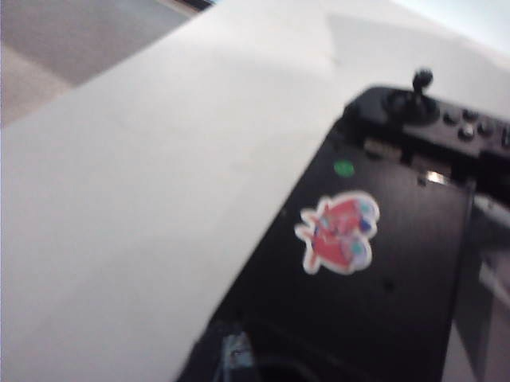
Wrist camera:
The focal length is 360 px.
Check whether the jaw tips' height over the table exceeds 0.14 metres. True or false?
False
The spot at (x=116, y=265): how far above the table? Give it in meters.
Approximately 0.000 metres
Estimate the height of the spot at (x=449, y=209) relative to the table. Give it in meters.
Approximately 0.033 metres
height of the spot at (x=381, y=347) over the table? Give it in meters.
Approximately 0.030 metres
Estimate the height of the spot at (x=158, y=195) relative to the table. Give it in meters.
Approximately 0.000 metres
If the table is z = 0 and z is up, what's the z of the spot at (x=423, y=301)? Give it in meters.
Approximately 0.030 metres
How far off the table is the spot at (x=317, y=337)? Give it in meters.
Approximately 0.030 metres
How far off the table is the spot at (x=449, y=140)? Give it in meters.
Approximately 0.046 metres
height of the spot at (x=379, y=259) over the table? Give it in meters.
Approximately 0.029 metres
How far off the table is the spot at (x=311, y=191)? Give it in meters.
Approximately 0.027 metres
